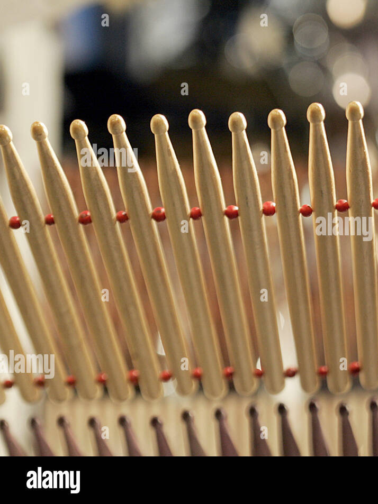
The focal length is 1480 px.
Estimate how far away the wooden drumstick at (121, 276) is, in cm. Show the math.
Edges: (75, 120), (155, 398)
Actual span ~ 7.5 cm
Span in pixels = sqrt((155 - 75)**2 + (398 - 120)**2) = 289 px
Distance = focal length * actual span / span in pixels = 1480 * 7.5 / 289 = 38.4 cm
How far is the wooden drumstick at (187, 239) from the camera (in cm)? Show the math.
Edges: (156, 115), (217, 398)
Actual span ~ 7.5 cm
Span in pixels = sqrt((217 - 156)**2 + (398 - 115)**2) = 289 px
Distance = focal length * actual span / span in pixels = 1480 * 7.5 / 289 = 38.4 cm
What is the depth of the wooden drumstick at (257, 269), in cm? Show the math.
Edges: (236, 111), (278, 393)
Actual span ~ 7.4 cm
Span in pixels = sqrt((278 - 236)**2 + (393 - 111)**2) = 285 px
Distance = focal length * actual span / span in pixels = 1480 * 7.4 / 285 = 38.4 cm
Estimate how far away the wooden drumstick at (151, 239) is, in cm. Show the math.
Edges: (114, 115), (187, 395)
Actual span ~ 7.5 cm
Span in pixels = sqrt((187 - 114)**2 + (395 - 115)**2) = 289 px
Distance = focal length * actual span / span in pixels = 1480 * 7.5 / 289 = 38.4 cm
